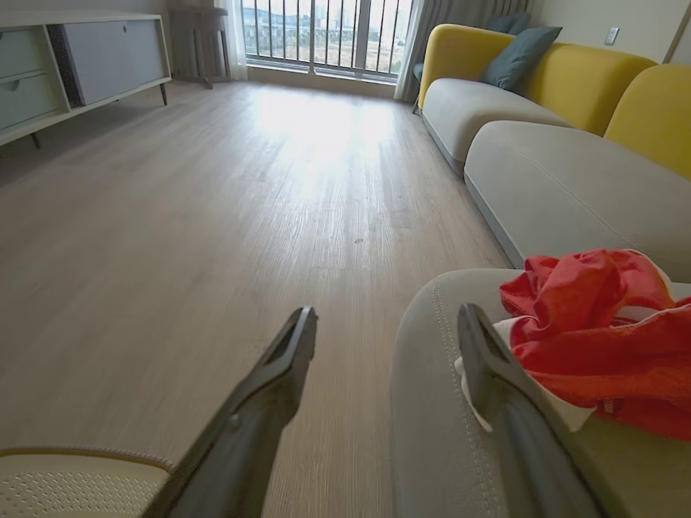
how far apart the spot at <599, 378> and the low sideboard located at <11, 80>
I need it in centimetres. 189.2 cm.
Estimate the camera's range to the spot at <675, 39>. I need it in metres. 1.459 m.
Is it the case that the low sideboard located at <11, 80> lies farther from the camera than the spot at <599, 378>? Yes.
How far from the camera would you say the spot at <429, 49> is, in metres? 2.605 m.
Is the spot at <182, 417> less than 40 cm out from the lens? No.
